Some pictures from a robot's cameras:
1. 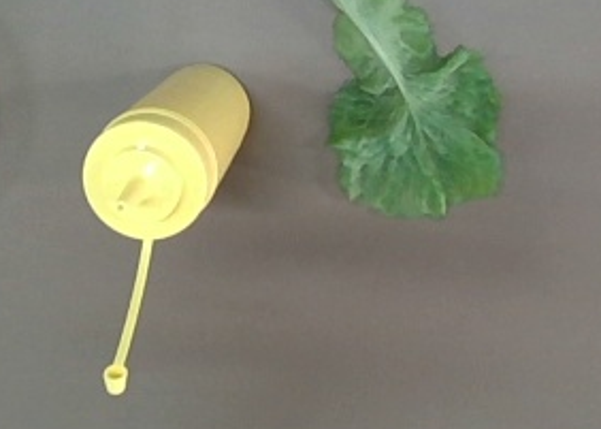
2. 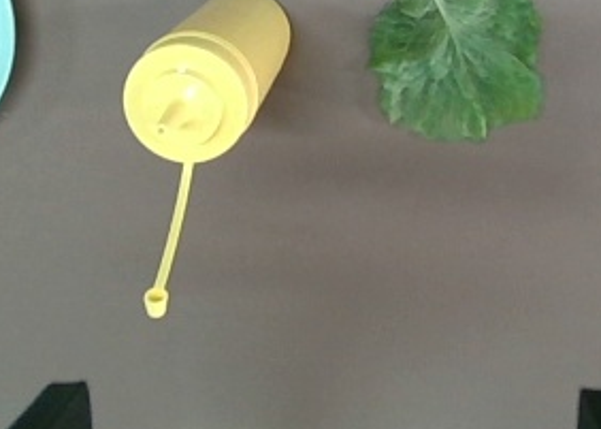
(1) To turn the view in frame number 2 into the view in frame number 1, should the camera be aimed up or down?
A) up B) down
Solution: A
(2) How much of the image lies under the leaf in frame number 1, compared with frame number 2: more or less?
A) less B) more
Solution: A
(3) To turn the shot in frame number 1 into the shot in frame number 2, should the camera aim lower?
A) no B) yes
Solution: B
